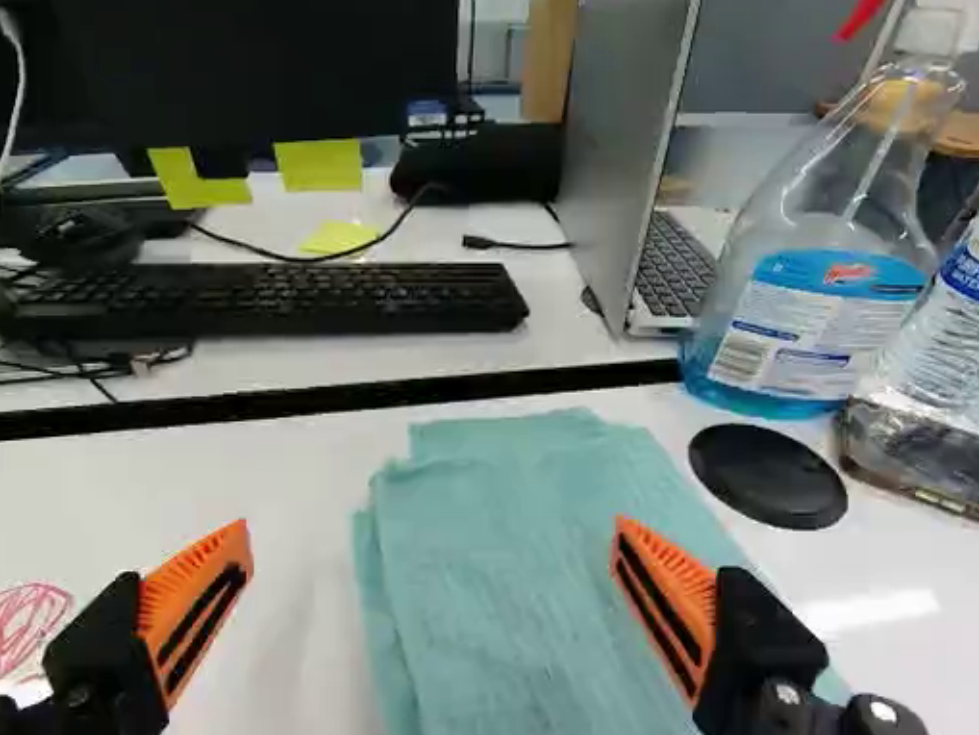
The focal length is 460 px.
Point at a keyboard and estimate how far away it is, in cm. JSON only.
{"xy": [135, 301], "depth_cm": 39.5}
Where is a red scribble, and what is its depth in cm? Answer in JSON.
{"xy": [8, 624], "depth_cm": 22.5}
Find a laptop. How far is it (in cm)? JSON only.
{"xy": [614, 137], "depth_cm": 37.5}
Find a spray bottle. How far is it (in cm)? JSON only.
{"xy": [828, 258], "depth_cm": 25.8}
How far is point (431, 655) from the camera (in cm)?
19.9
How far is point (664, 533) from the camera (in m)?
0.247
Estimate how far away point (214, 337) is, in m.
0.404
